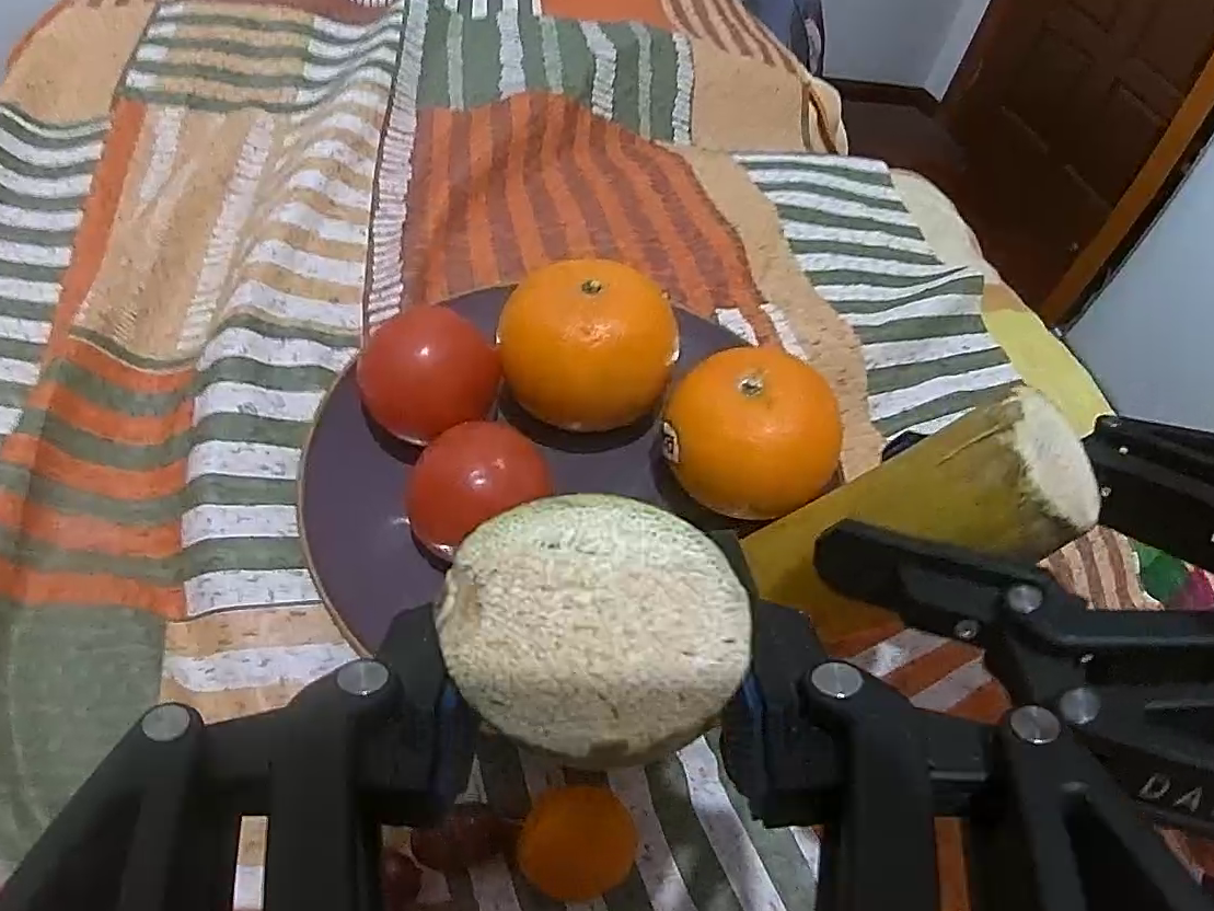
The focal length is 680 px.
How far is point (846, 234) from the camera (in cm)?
37.1
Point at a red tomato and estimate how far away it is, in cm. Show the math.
Position in the image: (428, 368)
Edge pixels: (362, 401), (490, 342)
Apparent size = sqrt((490 - 362)^2 + (401 - 342)^2) = 141 px
Real size ≈ 4.7 cm
Depth = focal length * real size / apparent size = 680 * 4.7 / 141 = 22.7 cm
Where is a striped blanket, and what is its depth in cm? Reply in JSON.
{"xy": [343, 52], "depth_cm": 38.2}
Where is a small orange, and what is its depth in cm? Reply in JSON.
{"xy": [575, 842], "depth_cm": 13.9}
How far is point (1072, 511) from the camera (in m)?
0.108
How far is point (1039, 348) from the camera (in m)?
0.379
